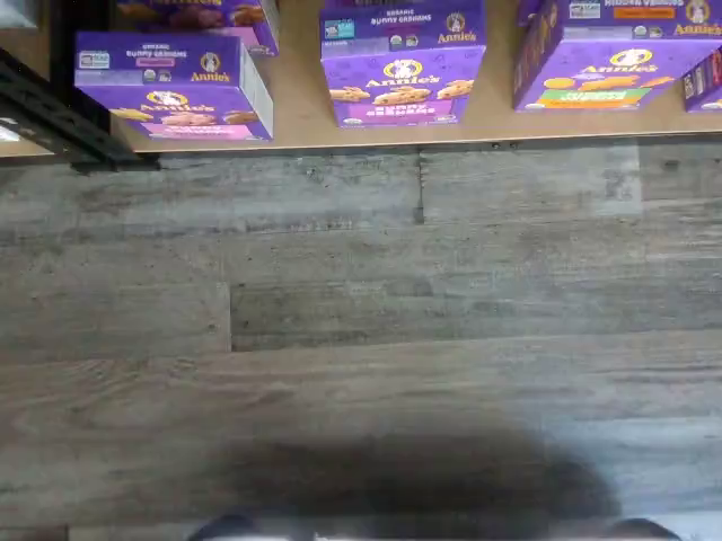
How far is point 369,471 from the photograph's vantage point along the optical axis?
2.641 ft

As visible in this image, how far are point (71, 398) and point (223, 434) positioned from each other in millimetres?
189

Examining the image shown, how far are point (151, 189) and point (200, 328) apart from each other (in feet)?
0.597

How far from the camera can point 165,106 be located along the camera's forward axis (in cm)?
62.2

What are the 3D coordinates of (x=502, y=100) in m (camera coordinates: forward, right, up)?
(0.767, 0.148, 0.204)

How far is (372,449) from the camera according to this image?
0.807 metres

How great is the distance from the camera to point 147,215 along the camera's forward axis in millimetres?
839

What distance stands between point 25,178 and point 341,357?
1.474ft

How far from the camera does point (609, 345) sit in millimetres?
811

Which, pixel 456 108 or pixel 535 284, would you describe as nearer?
pixel 456 108

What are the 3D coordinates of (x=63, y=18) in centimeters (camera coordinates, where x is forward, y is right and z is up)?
(71.2, -31.9, 27.5)

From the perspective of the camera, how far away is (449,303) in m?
0.818

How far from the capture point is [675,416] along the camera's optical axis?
2.632 ft

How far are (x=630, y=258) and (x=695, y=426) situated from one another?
209 millimetres

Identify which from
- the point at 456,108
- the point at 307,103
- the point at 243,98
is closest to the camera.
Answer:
the point at 243,98

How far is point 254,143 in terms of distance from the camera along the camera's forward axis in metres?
0.768

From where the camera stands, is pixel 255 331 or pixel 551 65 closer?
pixel 551 65

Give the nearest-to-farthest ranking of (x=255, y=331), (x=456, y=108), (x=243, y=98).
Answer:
(x=243, y=98)
(x=456, y=108)
(x=255, y=331)

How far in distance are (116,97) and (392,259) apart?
361 millimetres

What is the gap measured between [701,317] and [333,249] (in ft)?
1.460

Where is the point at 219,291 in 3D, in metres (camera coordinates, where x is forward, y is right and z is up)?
(0.828, -0.184, -0.010)

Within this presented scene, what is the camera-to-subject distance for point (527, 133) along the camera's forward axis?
2.515 ft
